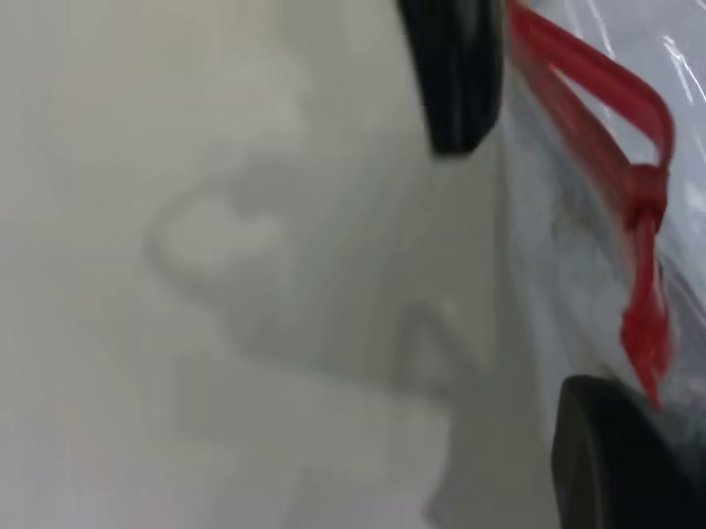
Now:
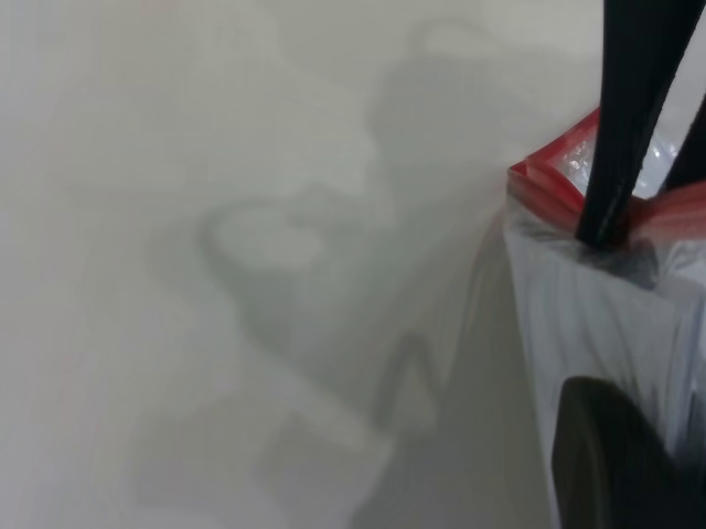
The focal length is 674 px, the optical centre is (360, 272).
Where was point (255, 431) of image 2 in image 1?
[254, 437]
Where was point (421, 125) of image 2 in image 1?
[338, 24]
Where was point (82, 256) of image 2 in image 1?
[22, 311]
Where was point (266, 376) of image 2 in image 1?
[249, 375]
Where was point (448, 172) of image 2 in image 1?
[382, 70]
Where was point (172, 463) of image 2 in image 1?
[181, 497]
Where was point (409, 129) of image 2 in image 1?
[325, 35]
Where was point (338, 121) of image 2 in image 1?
[244, 57]
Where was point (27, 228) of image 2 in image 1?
out of view
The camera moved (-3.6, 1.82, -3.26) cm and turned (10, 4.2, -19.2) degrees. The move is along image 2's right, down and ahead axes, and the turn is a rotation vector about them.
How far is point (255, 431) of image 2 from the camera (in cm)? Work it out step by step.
Match in image 1: (254, 437)
Lens distortion: small
With the camera's turn undone = (254, 437) rotated by (-10, -4.2, 19.2) degrees = (123, 513)
Parallax in x = 123 - 255 = -132 px
Pixels from centre = 123 - 360 = -237 px
Depth = (focal length * move right - pixels from centre * move ahead) / parallax = (674 * (-3.6) - (-237) * (-3.26)) / (-132) = (-2426.4 - 772.62) / (-132) = -3199.02 / (-132) = 24.2 cm
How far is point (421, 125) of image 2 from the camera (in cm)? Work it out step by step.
Match in image 1: (338, 24)
Lens distortion: small
With the camera's turn undone = (338, 24) rotated by (-10, -4.2, 19.2) degrees = (352, 147)
Parallax in x = 352 - 421 = -69 px
Pixels from centre = 352 - 360 = -8 px
Depth = (focal length * move right - pixels from centre * move ahead) / parallax = (674 * (-3.6) - (-8) * (-3.26)) / (-69) = (-2426.4 - 26.08) / (-69) = -2452.48 / (-69) = 35.5 cm
